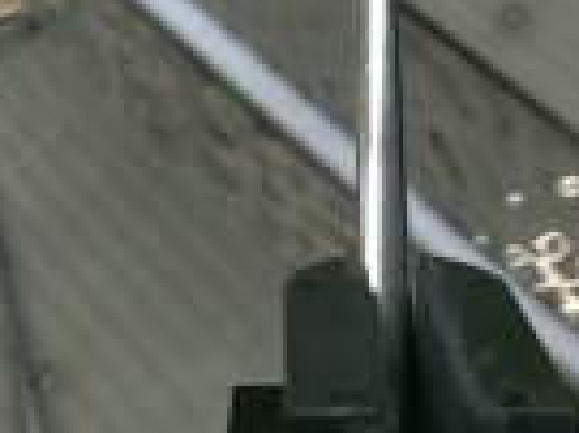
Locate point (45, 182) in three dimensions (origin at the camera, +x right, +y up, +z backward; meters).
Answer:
(-0.079, 0.011, -0.307)

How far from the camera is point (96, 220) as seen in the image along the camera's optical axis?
0.976ft

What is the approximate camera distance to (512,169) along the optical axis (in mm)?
234

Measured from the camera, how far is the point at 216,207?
0.966 ft

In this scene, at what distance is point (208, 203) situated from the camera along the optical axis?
29.6 centimetres

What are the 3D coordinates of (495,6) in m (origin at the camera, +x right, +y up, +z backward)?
(0.073, 0.074, -0.331)

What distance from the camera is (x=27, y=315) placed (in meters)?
0.281

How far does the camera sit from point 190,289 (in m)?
0.282

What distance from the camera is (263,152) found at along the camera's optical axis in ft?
0.755

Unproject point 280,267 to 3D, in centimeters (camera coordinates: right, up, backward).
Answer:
(-0.2, -1.6, -28.2)

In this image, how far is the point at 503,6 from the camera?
331 mm

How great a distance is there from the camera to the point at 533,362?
7.9 cm

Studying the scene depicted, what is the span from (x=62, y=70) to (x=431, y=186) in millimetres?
138
